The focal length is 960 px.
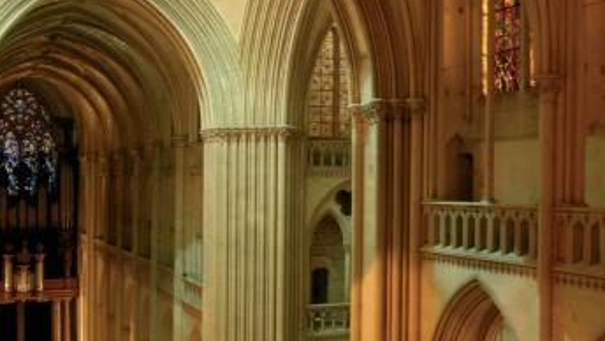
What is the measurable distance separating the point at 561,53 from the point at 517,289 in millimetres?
2393

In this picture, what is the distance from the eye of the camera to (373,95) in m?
11.9

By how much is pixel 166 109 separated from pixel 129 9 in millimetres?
5326

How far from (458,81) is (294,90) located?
6075 mm

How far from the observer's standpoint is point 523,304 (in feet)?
31.3

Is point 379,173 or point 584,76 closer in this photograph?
point 584,76

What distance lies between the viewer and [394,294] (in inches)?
459

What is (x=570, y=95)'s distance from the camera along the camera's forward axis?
8.94 m

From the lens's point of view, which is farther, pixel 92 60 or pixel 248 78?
pixel 92 60

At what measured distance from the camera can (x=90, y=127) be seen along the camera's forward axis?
3425 centimetres

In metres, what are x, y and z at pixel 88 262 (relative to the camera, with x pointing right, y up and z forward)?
(-7.70, -3.33, 34.77)

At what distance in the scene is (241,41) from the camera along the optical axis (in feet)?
56.4

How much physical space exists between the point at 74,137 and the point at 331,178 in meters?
20.9

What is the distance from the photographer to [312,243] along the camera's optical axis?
749 inches

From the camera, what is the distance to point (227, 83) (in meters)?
17.2

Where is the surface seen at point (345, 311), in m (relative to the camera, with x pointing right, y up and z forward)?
(0.79, -2.61, 17.63)

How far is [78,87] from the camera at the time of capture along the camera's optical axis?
30754 mm

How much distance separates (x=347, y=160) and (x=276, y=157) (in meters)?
1.73

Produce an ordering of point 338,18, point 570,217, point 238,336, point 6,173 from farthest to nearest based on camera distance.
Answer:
point 6,173
point 238,336
point 338,18
point 570,217

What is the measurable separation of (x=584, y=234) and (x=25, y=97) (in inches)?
1192

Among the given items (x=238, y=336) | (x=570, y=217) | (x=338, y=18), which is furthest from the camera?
(x=238, y=336)

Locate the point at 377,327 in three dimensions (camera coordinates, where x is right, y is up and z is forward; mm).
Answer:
(917, -1929, 11707)

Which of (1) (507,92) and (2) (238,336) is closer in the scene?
(1) (507,92)
